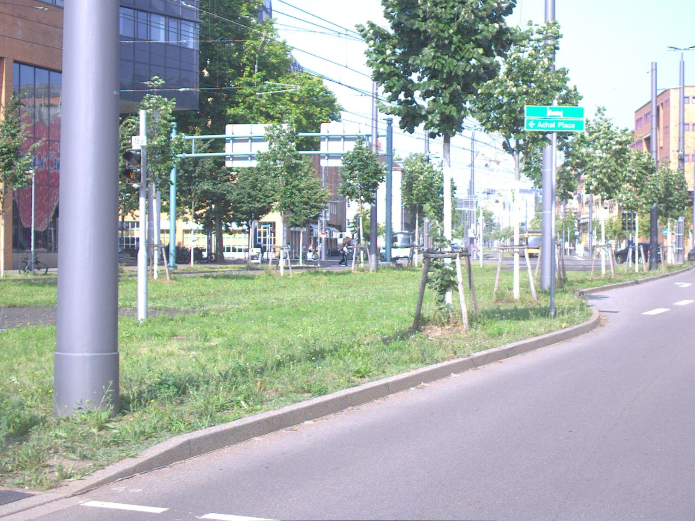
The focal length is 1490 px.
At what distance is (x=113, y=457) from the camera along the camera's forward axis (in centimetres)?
935

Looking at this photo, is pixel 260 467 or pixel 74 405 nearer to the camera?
pixel 260 467

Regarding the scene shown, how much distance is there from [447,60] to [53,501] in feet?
43.9

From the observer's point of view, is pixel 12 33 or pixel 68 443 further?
pixel 12 33

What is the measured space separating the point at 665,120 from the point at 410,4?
49995 mm

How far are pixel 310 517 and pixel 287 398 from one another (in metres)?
4.22

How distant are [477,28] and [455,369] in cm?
603

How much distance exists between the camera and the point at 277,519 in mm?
7897

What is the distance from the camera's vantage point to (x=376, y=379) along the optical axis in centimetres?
1397

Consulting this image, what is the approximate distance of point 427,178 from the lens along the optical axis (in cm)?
7851

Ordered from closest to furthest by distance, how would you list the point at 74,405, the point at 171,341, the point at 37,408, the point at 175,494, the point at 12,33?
the point at 175,494 → the point at 74,405 → the point at 37,408 → the point at 171,341 → the point at 12,33

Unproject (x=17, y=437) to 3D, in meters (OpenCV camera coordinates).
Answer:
(-2.27, 1.21, 10.26)

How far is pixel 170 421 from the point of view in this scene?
1077 centimetres

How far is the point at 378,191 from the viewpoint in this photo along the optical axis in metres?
67.8

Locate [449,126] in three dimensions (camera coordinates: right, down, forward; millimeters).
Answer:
(1373, -1785, 19953)

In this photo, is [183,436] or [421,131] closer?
[183,436]

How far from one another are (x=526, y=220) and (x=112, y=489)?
2340 centimetres

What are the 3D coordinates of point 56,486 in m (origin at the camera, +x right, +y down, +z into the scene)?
(-1.63, 1.26, 8.37)

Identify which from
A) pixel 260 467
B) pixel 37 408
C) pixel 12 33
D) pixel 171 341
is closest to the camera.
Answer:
pixel 260 467

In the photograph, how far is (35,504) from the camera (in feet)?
26.4

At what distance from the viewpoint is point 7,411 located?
451 inches

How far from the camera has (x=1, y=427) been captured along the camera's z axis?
1091 centimetres

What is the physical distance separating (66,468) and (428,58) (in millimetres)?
11729
